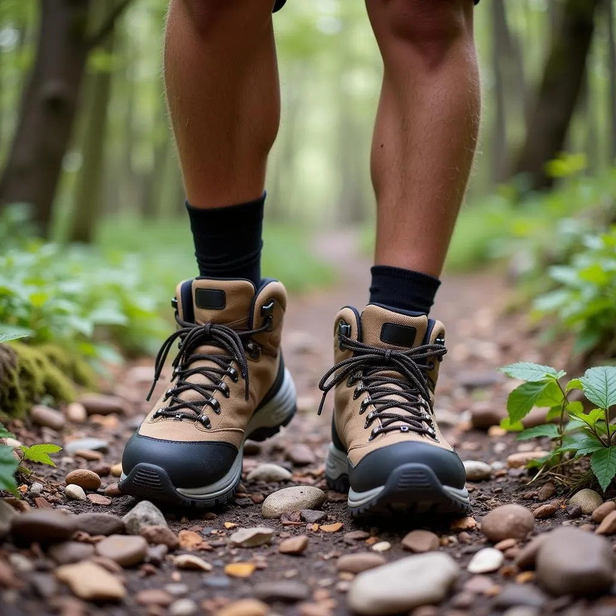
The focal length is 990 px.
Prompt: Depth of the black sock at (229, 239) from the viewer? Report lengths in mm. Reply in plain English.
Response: The black sock at (229, 239) sits 1051 millimeters from the camera.

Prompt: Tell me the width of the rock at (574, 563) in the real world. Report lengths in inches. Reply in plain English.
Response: The estimated width of the rock at (574, 563) is 2.4 inches.

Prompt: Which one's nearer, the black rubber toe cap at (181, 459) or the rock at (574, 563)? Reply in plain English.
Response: Comparing how far the black rubber toe cap at (181, 459) and the rock at (574, 563) are from the camera, the nearer is the rock.

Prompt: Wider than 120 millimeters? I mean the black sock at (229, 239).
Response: No

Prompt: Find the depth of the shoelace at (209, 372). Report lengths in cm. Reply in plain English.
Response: The estimated depth of the shoelace at (209, 372) from the camera is 102.0 centimeters.

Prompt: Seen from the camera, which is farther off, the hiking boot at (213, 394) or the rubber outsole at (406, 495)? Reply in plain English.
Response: Comparing the rubber outsole at (406, 495) and the hiking boot at (213, 394), the more distant object is the hiking boot.

